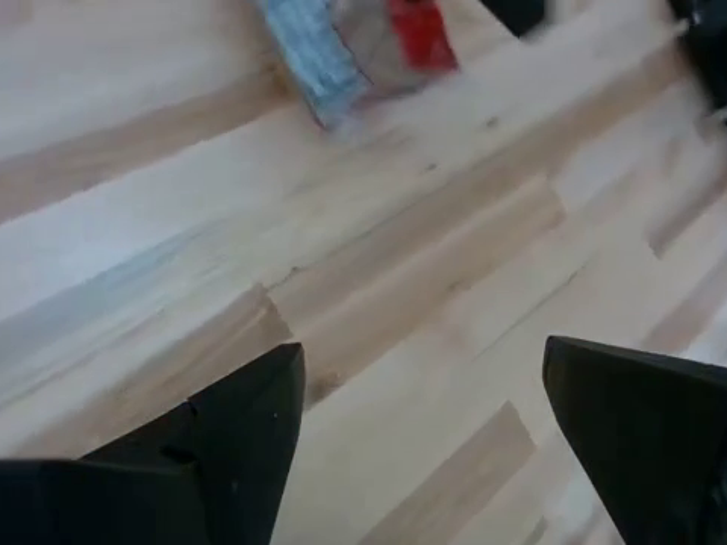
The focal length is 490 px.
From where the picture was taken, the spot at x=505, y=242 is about seventeen inches away.
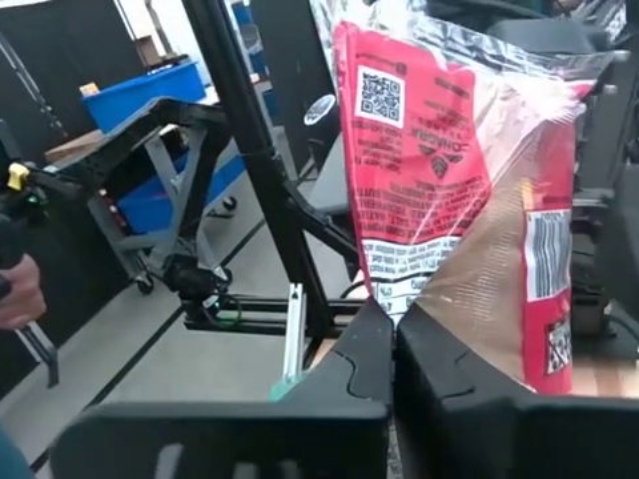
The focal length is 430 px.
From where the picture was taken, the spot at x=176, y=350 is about ninety-three inches away.
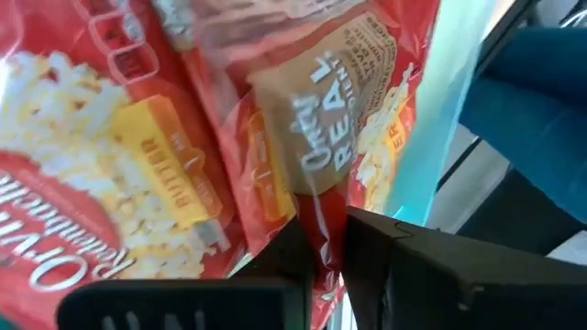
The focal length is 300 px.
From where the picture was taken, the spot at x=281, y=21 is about three inches away.
